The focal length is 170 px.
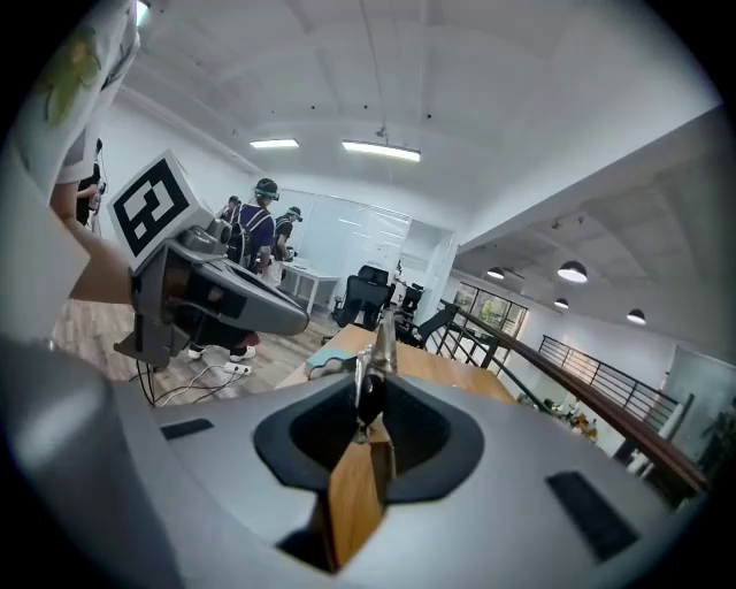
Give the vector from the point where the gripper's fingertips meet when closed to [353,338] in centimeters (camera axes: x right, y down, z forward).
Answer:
(-8.1, 19.8, 76.8)

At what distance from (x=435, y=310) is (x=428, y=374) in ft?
8.777

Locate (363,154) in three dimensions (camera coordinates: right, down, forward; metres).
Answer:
(-0.132, -2.734, 2.962)

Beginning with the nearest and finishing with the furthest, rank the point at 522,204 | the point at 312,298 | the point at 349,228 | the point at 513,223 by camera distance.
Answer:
1. the point at 522,204
2. the point at 513,223
3. the point at 312,298
4. the point at 349,228

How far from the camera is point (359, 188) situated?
135.62 inches

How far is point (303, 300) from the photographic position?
3.610 m

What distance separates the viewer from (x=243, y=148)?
3.152m

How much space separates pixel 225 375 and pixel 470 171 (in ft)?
13.878

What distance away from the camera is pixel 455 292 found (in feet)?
16.409

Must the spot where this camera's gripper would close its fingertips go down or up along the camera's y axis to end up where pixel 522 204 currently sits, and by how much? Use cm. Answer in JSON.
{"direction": "up", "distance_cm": 83.7}

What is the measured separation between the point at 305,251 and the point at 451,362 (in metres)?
3.740

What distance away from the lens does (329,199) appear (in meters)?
3.619

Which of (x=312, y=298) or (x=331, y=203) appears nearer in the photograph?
(x=312, y=298)

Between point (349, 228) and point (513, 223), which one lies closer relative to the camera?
point (513, 223)

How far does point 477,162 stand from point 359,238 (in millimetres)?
2580

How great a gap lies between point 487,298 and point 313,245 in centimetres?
510.5

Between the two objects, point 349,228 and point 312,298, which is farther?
point 349,228

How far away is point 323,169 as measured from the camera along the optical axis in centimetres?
363.8

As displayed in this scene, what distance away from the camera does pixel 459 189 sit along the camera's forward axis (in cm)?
289.0

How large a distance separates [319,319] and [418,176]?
3.351 meters

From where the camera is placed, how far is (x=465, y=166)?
2366mm

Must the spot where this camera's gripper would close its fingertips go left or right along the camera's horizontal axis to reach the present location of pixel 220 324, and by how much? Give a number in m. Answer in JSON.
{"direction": "left", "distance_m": 0.127}

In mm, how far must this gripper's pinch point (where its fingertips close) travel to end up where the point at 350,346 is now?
710

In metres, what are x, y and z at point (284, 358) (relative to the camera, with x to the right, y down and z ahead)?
(-0.880, 0.697, 1.601)

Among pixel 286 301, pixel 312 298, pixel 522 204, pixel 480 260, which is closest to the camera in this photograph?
pixel 286 301

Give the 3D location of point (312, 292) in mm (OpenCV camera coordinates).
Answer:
(-979, 40, 2816)

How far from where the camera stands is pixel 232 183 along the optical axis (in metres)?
3.544
